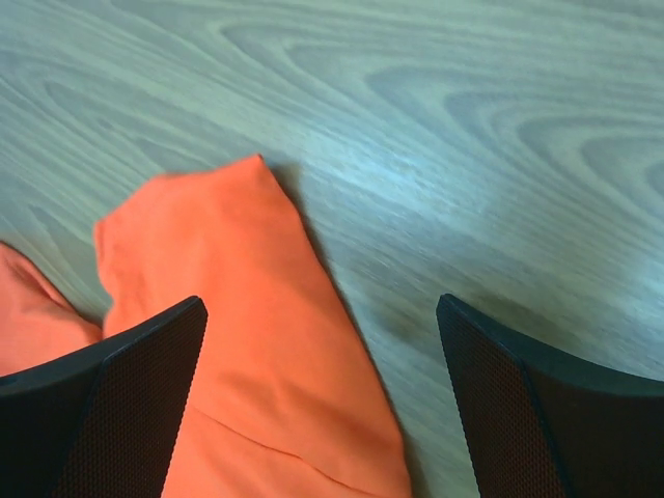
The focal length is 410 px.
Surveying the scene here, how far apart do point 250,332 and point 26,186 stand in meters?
0.251

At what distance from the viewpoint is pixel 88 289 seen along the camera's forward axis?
0.941 feet

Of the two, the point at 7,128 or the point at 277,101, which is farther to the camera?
the point at 7,128

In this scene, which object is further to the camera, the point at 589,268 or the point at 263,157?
the point at 263,157

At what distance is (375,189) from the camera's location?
0.174 m

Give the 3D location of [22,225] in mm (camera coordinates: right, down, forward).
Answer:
(-252, -21, 328)

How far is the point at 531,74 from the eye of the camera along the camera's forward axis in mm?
142

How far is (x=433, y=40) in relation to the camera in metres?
0.158

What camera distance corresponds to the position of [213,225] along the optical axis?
207 mm

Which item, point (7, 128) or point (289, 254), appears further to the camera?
point (7, 128)

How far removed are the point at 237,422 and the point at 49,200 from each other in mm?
227

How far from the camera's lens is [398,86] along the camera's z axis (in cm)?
16.6

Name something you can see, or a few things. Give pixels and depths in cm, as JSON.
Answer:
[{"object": "sleeve", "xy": [240, 354], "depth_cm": 20.8}]

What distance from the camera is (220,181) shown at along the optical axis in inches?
7.86

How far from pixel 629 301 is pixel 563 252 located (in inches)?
0.97

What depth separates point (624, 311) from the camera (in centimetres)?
13.3

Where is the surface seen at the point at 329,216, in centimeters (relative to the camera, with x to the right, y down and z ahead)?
(-0.2, -1.6, 18.6)

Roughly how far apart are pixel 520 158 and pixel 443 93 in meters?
0.038
